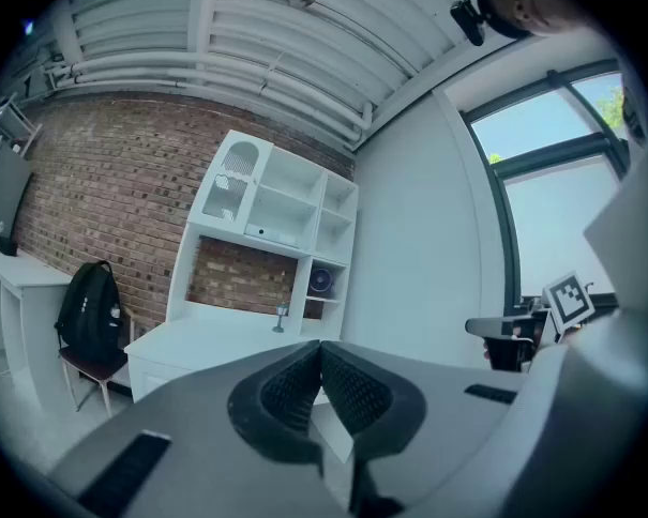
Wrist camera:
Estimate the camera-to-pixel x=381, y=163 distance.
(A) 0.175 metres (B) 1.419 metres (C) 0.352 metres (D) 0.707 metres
B
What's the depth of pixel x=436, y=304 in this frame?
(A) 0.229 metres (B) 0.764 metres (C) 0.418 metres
B
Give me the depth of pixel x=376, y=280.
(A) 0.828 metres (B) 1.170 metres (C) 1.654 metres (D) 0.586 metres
B
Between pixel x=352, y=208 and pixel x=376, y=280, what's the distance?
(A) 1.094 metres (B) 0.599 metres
B
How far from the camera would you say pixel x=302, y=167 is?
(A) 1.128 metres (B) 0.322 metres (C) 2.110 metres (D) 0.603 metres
A
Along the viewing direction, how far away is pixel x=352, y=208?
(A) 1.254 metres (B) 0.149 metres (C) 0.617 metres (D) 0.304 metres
A
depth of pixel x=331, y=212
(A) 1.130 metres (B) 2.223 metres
A
